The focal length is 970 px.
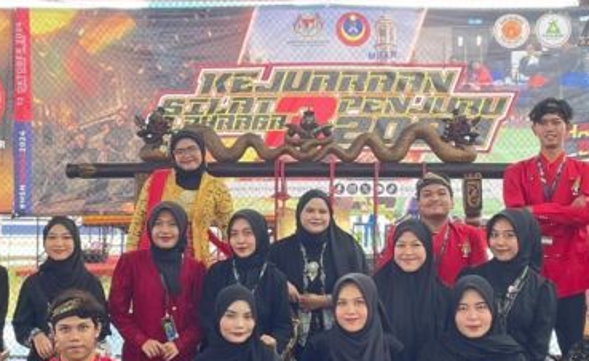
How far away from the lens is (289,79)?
344 inches

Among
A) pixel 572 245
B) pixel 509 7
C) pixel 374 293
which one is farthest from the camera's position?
pixel 509 7

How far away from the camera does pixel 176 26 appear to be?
8.73 meters

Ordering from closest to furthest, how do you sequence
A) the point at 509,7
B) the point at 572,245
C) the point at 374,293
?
the point at 374,293 < the point at 572,245 < the point at 509,7

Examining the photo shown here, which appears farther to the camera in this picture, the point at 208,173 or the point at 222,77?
the point at 222,77

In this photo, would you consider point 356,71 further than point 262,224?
Yes

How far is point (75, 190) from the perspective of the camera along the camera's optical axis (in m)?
8.72

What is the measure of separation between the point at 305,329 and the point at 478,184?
1392 mm

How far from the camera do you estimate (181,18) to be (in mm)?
8735

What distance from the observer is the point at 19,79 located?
878 cm

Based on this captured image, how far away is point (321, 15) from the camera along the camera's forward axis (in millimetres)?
8744

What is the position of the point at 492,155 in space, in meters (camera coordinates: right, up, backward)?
(1.77, 0.22, -8.75)

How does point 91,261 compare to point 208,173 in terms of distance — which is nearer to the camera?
point 208,173

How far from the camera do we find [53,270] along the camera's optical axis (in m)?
5.42

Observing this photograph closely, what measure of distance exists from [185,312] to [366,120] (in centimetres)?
386

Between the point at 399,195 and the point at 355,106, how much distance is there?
89 centimetres

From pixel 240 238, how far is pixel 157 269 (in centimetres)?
53

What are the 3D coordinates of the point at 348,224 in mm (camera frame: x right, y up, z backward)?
(496, -403, -8908)

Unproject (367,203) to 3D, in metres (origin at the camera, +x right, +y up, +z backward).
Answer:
(0.67, -0.22, -8.97)

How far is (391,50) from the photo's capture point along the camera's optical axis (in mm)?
8738

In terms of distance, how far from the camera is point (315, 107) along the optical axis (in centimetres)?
874

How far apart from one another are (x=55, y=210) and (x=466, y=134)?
4.22m

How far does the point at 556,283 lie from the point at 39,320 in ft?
9.42
